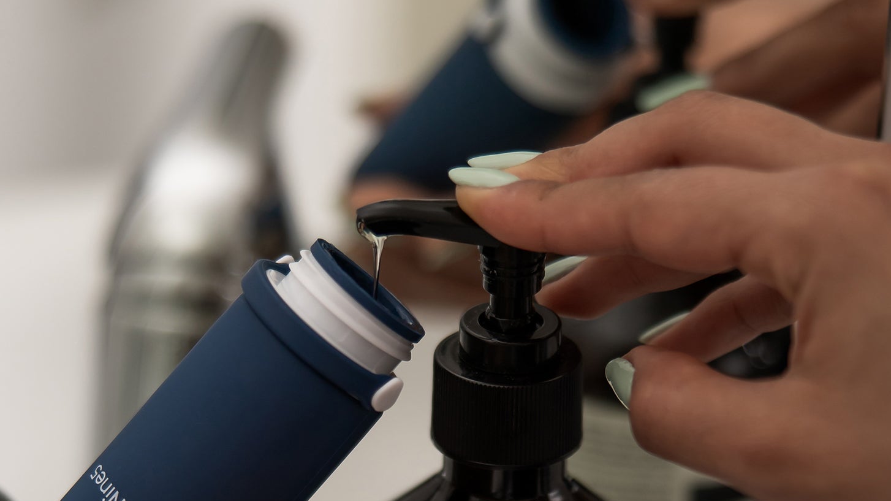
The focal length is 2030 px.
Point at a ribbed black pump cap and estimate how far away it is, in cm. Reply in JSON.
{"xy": [496, 351], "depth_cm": 46.6}
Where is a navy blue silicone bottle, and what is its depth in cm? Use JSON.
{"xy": [218, 452], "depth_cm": 44.2}
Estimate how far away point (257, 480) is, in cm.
44.4
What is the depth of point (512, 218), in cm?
45.3
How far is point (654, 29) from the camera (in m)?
0.625
